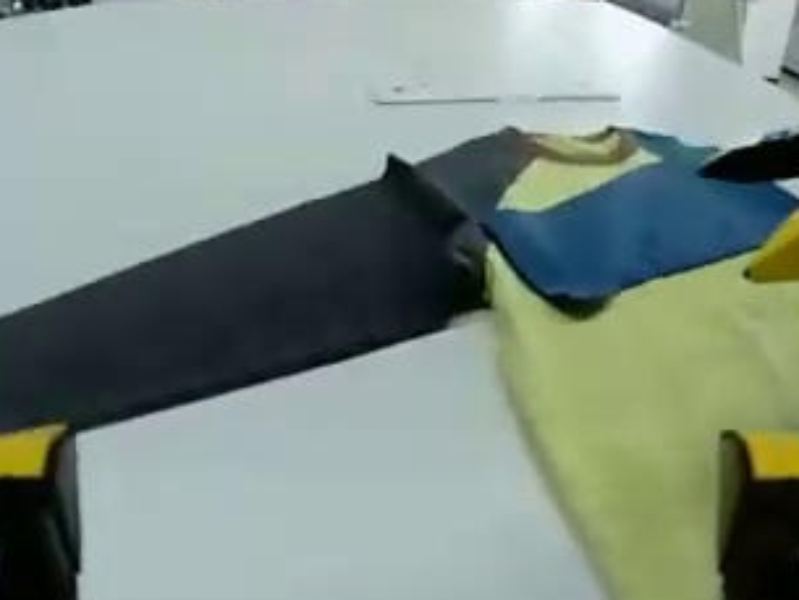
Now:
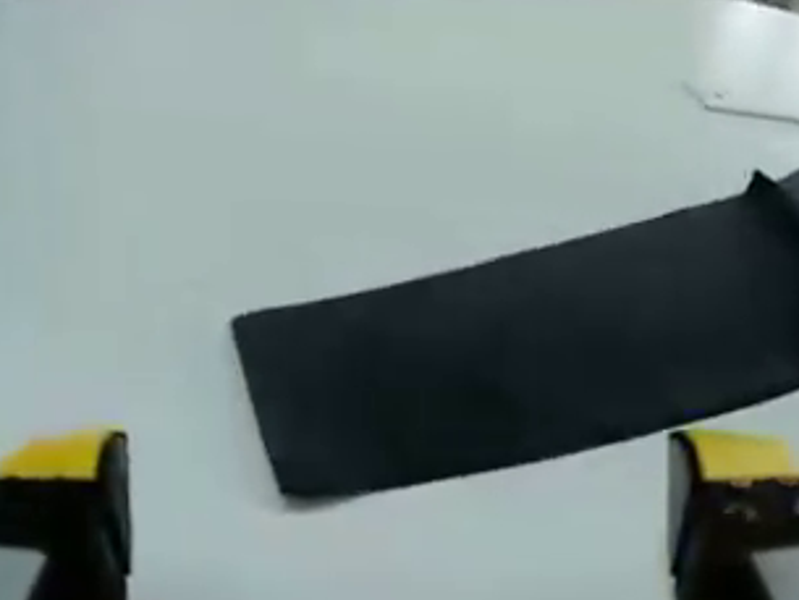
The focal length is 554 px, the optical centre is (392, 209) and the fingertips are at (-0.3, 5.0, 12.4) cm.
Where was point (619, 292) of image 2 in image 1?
[229, 280]
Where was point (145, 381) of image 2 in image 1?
out of view
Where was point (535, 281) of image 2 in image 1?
[163, 280]
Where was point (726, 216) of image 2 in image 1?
[355, 201]
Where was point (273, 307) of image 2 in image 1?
out of view
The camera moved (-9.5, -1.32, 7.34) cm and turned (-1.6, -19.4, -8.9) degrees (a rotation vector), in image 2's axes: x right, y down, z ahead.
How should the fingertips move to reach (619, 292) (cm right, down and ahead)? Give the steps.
In image 1: (229, 280)
Lens distortion: too large to triangulate
Depth by eye ≈ 23.5 cm
Right of the camera ≈ 10.3 cm
Down from the camera ≈ 3.7 cm
From the fingertips = (right, down, depth) - fingertips = (10.3, 3.7, 23.5) - (-0.3, 5.0, 12.4) = (10.6, -1.3, 11.1) cm
Is that point where the fingertips would close? no
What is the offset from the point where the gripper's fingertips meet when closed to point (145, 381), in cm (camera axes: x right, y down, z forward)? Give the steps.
In image 1: out of view, so can't triangulate
Depth by eye ≈ 19.1 cm
Right of the camera ≈ -9.5 cm
Down from the camera ≈ 6.6 cm
From the fingertips = (right, down, depth) - fingertips = (-9.5, 6.6, 19.1) - (-0.3, 5.0, 12.4) = (-9.2, 1.6, 6.7) cm
Is that point where the fingertips would close? no
